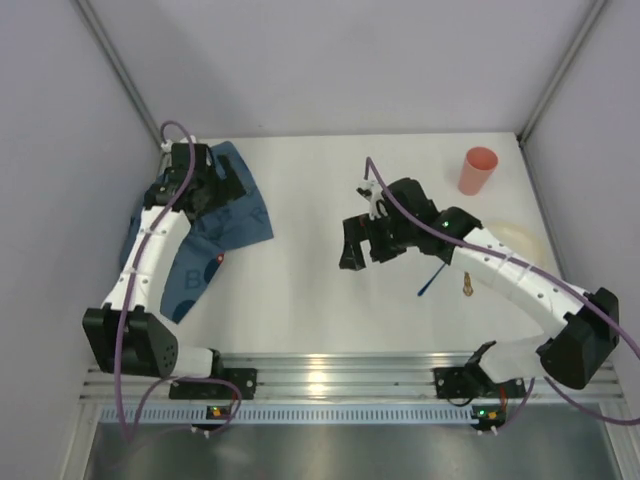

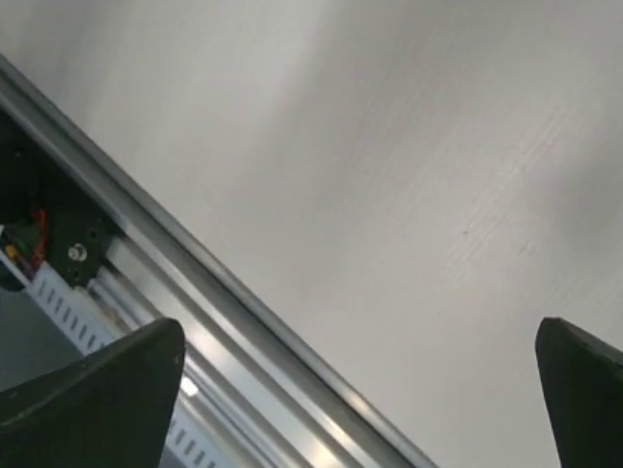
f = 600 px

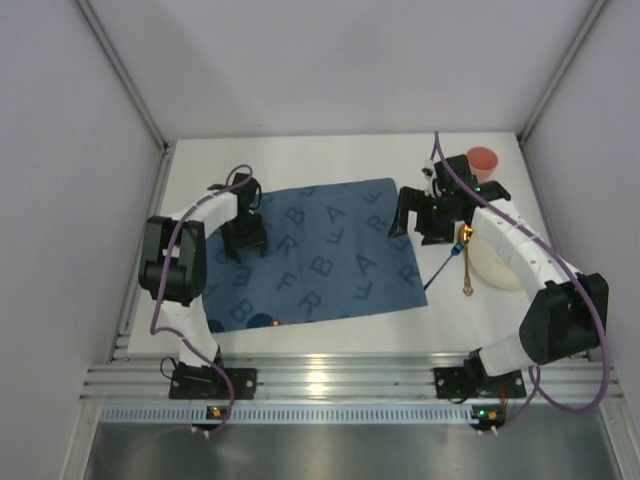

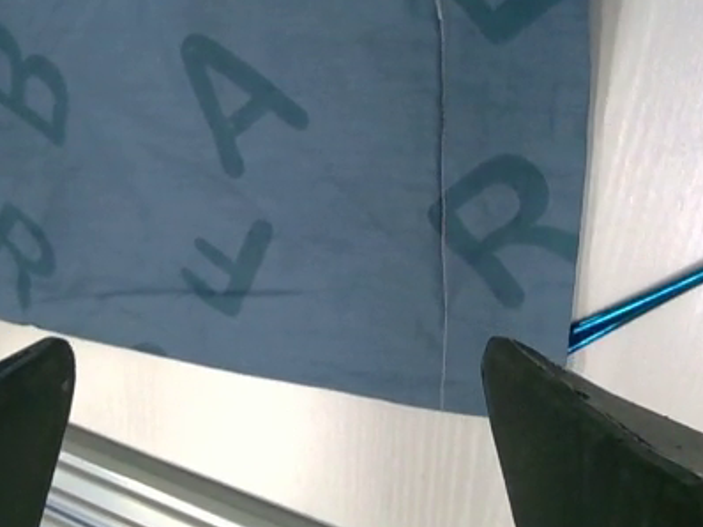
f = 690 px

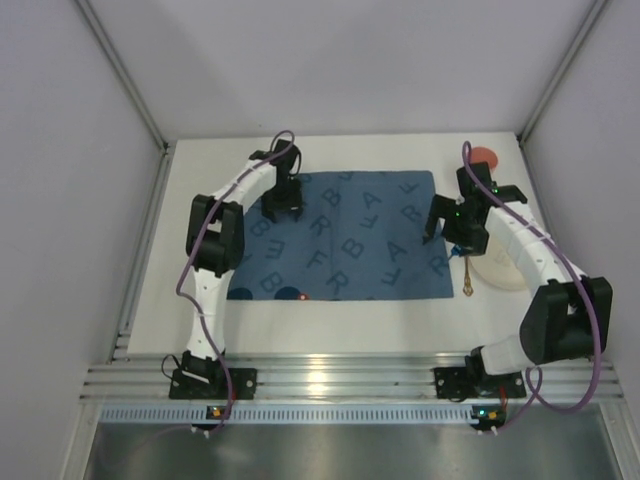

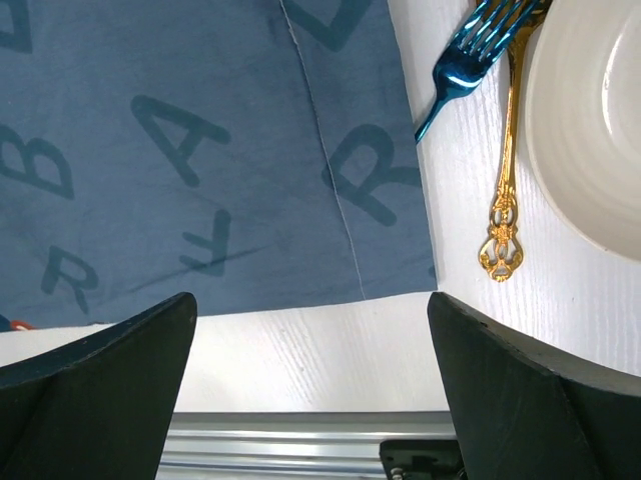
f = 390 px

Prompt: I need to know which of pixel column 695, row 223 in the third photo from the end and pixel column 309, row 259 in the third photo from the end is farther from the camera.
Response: Pixel column 309, row 259 in the third photo from the end, by depth.

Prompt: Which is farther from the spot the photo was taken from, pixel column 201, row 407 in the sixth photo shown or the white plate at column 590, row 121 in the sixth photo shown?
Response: Pixel column 201, row 407 in the sixth photo shown is more distant.

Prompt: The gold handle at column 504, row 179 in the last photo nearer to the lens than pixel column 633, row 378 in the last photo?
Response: no

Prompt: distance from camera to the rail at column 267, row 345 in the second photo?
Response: Roughly 40.7 cm.

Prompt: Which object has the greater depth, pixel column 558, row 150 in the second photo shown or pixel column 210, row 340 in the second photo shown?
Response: Pixel column 210, row 340 in the second photo shown is deeper.

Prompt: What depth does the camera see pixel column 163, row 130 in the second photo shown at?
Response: It's roughly 42.1 cm from the lens.

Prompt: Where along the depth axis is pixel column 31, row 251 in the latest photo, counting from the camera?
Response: That's 31.6 cm.

